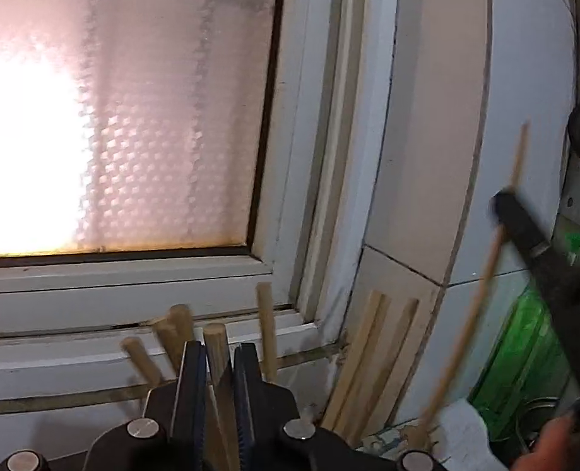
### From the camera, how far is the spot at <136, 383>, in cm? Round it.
The depth is 28 centimetres.

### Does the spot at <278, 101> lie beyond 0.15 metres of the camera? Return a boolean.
True

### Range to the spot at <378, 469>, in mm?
Around 70 millimetres.

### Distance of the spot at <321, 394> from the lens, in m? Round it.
Depth: 0.39 metres.

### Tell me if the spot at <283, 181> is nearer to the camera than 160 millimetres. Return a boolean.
False

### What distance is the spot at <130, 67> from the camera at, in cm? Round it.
About 28 centimetres.

